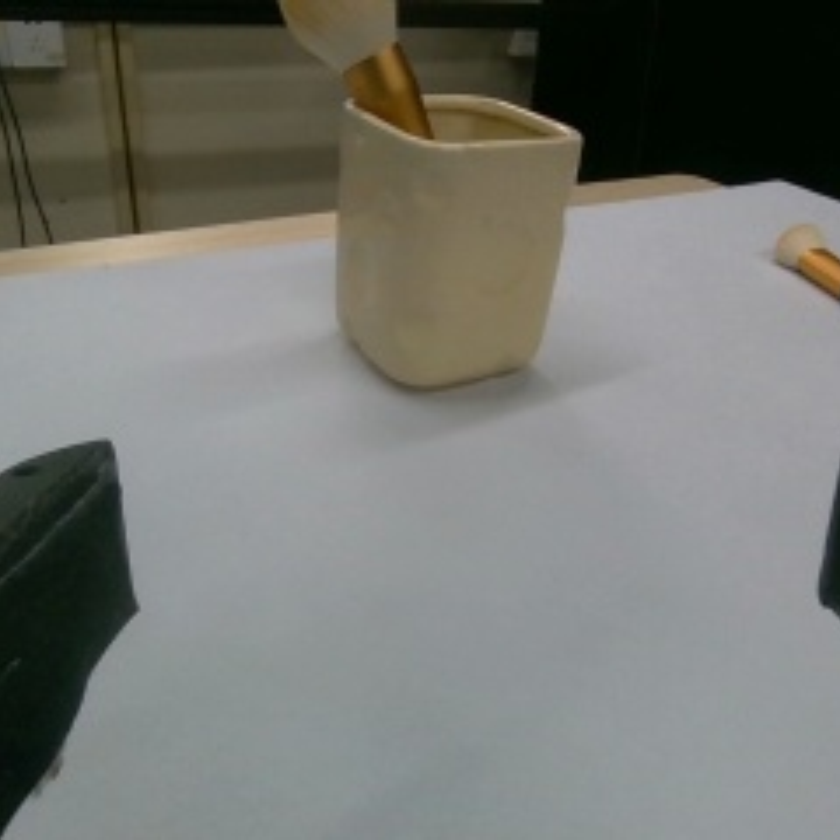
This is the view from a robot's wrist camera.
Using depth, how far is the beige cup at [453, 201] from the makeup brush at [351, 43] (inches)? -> 3.0
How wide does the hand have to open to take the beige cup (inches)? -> 3.8
